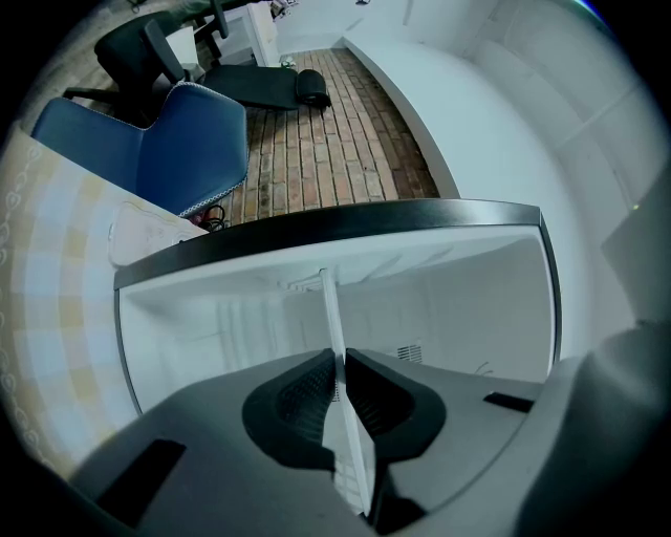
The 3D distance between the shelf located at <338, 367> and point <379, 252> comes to 3.2 inches.
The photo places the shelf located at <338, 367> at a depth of 3.9 inches.
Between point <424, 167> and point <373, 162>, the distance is 9.2 inches.
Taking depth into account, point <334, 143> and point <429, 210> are 29.3 inches apart.
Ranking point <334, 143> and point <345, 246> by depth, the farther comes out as point <334, 143>.
